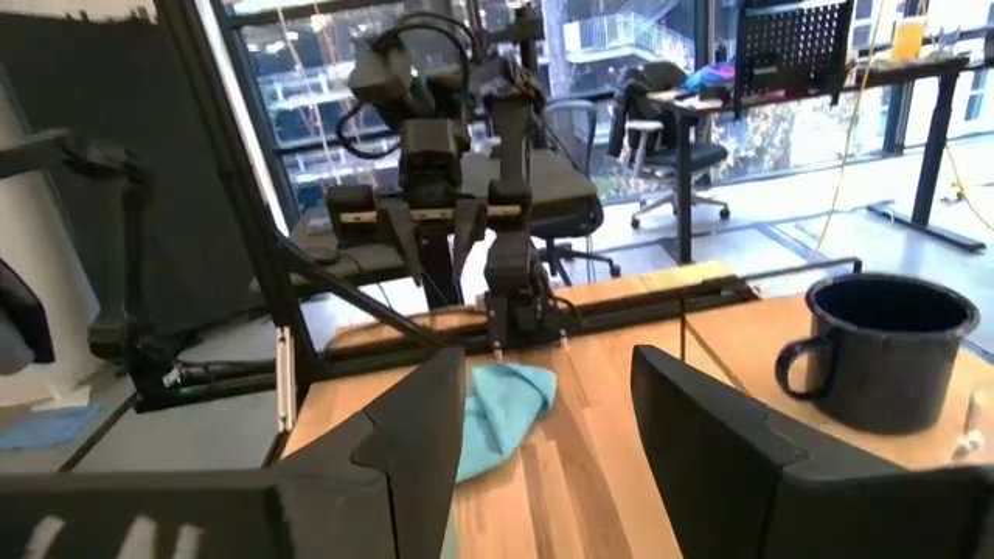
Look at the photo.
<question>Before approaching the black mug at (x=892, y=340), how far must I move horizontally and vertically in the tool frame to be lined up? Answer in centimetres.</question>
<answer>24.7 centimetres right, 10.0 centimetres down</answer>
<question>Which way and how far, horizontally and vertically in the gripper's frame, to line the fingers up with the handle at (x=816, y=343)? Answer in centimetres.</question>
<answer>21.8 centimetres right, 11.9 centimetres down</answer>
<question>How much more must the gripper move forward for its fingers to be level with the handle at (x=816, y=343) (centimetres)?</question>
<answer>Approx. 23.5 centimetres</answer>
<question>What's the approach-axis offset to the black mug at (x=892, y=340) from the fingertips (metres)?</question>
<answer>Approx. 0.203 metres</answer>
